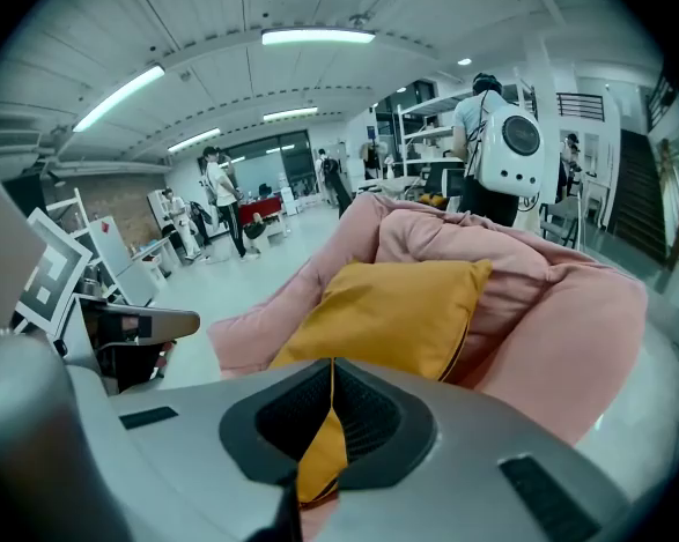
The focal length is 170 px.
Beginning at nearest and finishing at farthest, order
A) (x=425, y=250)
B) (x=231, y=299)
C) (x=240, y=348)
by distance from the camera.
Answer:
(x=425, y=250) < (x=240, y=348) < (x=231, y=299)

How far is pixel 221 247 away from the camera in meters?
3.356

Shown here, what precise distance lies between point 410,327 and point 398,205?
1.046ft

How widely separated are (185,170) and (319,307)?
5.612 meters

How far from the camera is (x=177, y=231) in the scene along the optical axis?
9.542 ft

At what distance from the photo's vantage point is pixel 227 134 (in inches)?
134.70

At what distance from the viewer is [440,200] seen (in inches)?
66.18

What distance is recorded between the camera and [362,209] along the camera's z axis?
47.4 cm

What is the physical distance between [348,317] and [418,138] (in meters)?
3.190

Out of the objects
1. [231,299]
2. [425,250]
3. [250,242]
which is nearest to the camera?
[425,250]

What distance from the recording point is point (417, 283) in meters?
0.227

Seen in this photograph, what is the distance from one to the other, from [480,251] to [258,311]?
0.561 metres

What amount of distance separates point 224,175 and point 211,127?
2.237 meters

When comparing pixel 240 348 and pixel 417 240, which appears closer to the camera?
pixel 417 240

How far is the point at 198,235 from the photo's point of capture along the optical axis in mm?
3314

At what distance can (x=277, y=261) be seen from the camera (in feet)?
7.632

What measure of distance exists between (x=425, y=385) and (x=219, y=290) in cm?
237.4

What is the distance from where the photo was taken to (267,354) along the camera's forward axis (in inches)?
18.64

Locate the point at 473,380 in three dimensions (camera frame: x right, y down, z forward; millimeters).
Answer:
(179, 145, 177)

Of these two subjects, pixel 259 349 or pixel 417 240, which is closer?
pixel 417 240

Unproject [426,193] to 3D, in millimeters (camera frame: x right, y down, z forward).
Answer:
(1175, -1046, 2129)

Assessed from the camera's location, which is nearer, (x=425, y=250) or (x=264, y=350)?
(x=425, y=250)

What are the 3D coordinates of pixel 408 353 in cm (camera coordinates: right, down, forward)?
(8.3, 9.7, 18.9)
